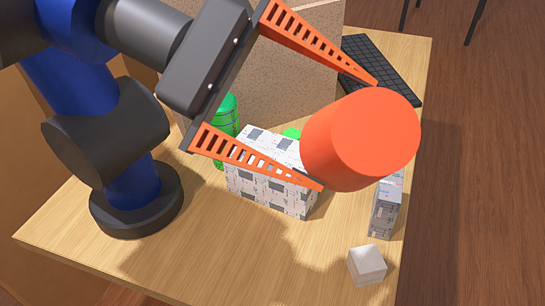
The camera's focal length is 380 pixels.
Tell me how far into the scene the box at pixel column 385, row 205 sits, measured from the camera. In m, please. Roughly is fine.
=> 0.49m.
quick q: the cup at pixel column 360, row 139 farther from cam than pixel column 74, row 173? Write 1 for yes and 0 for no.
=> 0
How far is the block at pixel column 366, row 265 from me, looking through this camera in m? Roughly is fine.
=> 0.47m.
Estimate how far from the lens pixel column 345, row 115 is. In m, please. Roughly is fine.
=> 0.21m.
